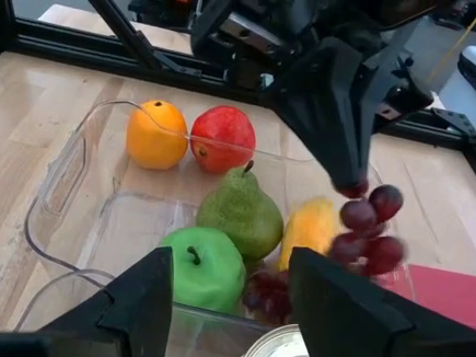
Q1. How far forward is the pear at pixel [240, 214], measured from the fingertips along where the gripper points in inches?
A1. 7.1

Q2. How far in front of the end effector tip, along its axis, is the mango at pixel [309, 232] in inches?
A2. 7.4

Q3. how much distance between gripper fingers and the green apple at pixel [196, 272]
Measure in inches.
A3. 5.6

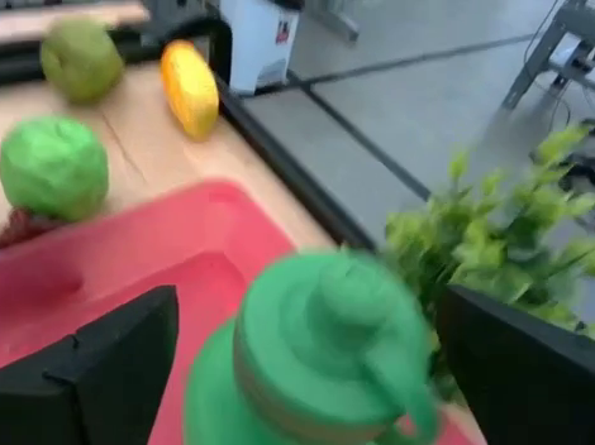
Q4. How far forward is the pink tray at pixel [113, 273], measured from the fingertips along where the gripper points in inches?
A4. 6.3

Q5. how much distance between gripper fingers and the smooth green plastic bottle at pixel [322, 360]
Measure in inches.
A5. 0.9

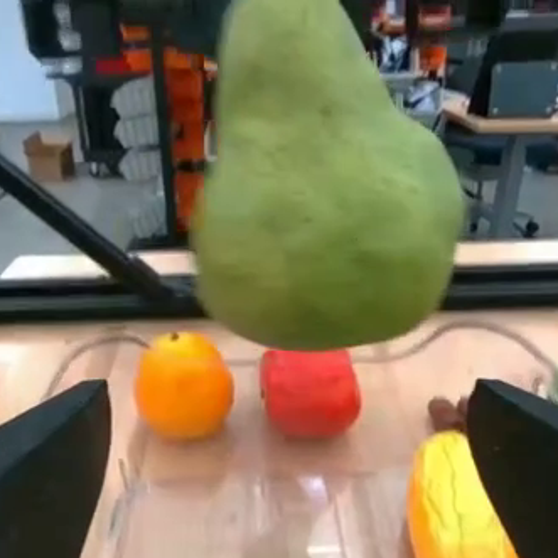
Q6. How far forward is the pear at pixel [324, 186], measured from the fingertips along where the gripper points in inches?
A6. 0.7

